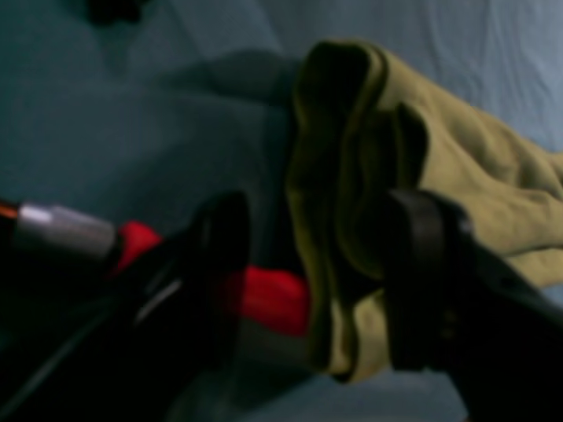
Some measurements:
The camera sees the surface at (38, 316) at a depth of 109 millimetres.
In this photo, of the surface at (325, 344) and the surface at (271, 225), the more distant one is the surface at (271, 225).
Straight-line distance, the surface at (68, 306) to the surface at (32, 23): 67 millimetres.
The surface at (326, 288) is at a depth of 131 millimetres.
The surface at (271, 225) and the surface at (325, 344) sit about 46 millimetres from each other.
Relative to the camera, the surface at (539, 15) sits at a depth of 297 millimetres.
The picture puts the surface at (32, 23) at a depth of 107 millimetres.
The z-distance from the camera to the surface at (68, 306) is 113 millimetres.
